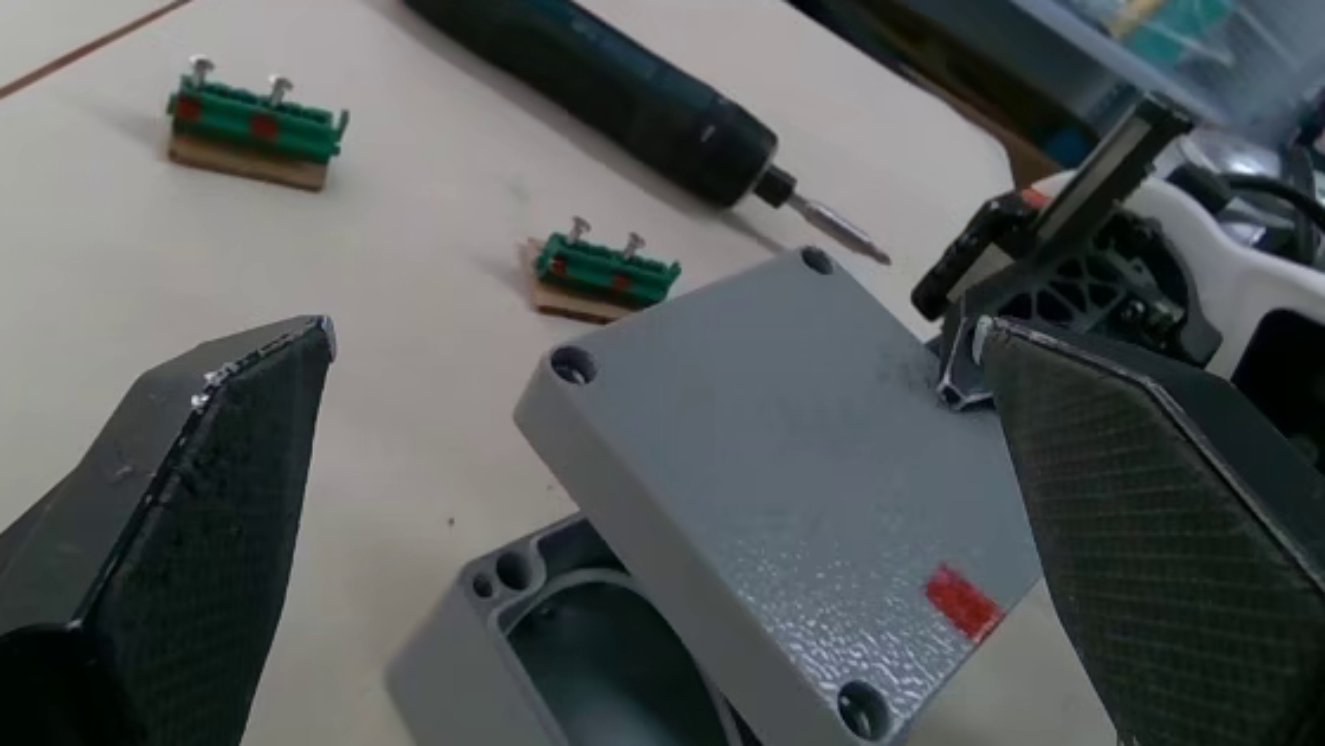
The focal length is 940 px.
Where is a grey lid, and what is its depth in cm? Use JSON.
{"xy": [748, 434], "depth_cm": 14.8}
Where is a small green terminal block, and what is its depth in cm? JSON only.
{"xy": [585, 268], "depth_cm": 28.6}
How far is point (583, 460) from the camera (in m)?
0.138
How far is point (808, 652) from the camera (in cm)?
12.2
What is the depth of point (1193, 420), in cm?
7.0
